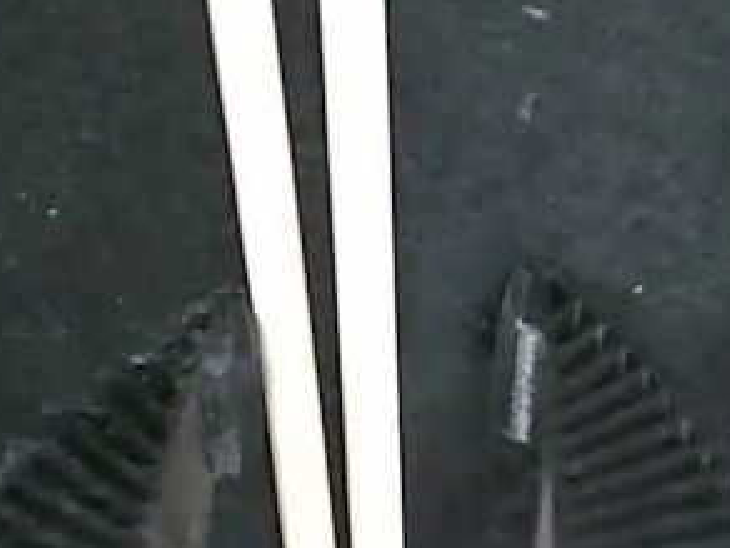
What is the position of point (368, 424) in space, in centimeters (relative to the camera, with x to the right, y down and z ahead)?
(0.0, 1.7, 12.8)

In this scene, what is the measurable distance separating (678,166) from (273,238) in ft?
0.138

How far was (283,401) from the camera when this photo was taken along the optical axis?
0.416ft

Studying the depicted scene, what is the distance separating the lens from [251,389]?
0.402ft

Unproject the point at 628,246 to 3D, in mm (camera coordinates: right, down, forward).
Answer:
(27, -3, 119)

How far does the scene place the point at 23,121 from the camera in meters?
0.112

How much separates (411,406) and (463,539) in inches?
0.75

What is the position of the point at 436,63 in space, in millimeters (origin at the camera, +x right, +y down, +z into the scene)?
(7, -21, 110)

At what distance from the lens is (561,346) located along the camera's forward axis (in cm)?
11.1

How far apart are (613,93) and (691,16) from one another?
10 mm

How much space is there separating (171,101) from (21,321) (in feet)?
0.098

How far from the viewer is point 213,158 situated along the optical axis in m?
0.114

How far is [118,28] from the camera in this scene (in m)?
0.108

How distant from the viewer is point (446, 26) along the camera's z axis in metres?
0.108

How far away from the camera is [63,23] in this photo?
0.353 ft

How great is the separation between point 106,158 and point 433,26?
0.035 metres

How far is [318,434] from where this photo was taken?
0.129 meters

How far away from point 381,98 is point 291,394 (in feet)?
0.117
